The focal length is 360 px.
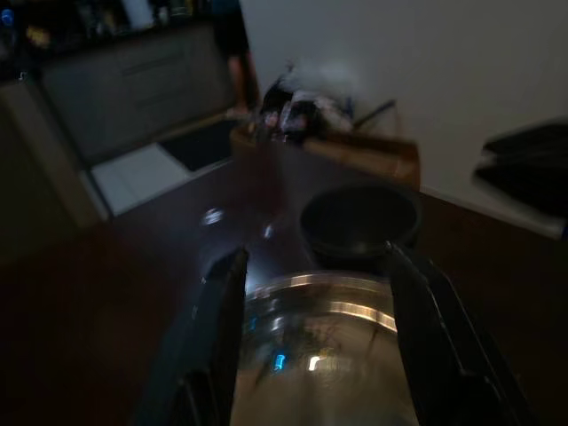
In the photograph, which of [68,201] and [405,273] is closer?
[405,273]

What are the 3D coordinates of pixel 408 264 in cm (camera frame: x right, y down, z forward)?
(3.1, 1.3, 9.2)

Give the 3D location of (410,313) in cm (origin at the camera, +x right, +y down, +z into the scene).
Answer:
(3.0, 2.5, 8.8)

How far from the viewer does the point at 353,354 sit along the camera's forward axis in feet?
0.740

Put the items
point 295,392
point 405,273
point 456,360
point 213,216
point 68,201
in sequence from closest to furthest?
1. point 456,360
2. point 405,273
3. point 295,392
4. point 213,216
5. point 68,201

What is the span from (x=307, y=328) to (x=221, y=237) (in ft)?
0.655

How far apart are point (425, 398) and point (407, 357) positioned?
1.2 cm

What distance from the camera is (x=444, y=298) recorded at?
0.255 ft

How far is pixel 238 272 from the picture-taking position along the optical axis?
96mm

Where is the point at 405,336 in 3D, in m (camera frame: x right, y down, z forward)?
(0.029, 0.031, 0.090)

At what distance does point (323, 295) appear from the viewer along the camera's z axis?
0.248 metres

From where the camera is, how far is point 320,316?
0.805 ft

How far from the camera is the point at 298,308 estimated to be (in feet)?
0.820

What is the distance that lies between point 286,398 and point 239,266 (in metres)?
0.149

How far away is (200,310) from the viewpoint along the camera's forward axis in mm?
78

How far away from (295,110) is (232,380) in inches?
52.75

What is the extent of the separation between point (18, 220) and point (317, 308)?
87.2 centimetres

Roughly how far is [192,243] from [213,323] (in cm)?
35.3

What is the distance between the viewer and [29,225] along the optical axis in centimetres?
85.2

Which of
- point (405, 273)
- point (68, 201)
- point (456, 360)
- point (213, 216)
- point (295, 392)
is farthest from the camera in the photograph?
point (68, 201)

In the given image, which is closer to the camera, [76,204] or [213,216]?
[213,216]

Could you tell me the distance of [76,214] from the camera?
88.9 cm
